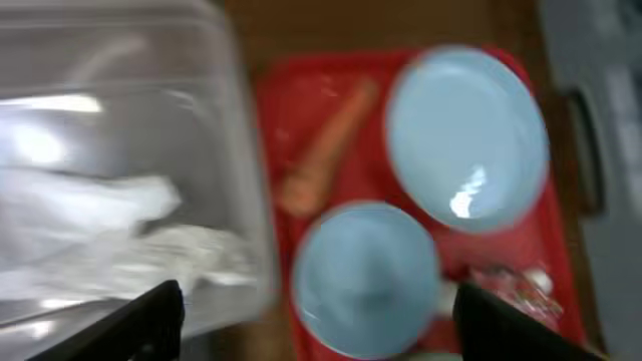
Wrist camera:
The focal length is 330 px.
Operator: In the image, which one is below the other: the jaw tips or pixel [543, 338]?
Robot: pixel [543, 338]
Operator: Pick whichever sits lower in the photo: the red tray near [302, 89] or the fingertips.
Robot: the fingertips
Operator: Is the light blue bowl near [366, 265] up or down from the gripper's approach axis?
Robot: down
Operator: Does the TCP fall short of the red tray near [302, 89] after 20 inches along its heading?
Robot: no
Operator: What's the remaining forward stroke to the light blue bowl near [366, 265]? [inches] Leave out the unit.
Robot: 6.4
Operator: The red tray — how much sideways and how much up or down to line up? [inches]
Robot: left by 0.7, then up by 0.7
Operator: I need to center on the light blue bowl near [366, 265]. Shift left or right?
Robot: right
